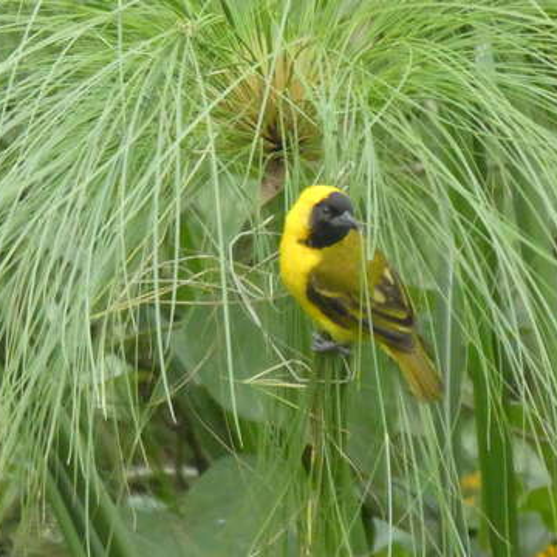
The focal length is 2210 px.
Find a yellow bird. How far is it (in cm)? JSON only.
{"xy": [345, 288], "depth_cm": 115.6}
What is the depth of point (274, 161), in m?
1.077
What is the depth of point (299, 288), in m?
1.134
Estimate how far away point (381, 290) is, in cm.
111.7
